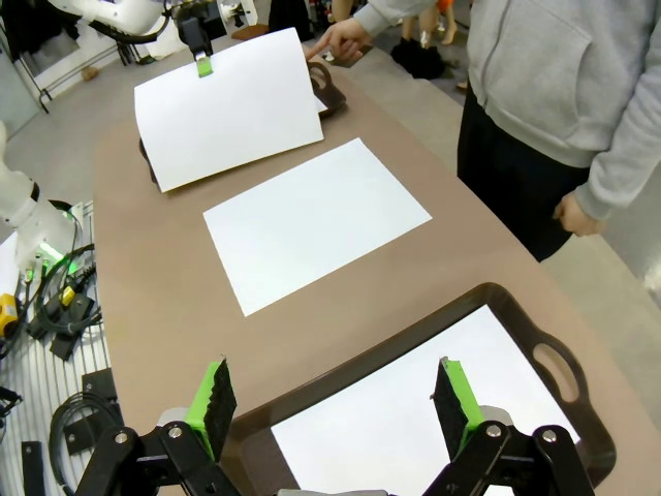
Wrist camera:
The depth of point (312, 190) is 22.6in.
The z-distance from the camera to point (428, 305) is 17.8in.
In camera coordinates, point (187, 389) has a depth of 16.9in.
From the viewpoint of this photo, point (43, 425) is 21.5in away.
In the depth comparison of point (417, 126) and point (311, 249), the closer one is point (311, 249).
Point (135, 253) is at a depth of 21.9in.
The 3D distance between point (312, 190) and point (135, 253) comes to 12.2in.
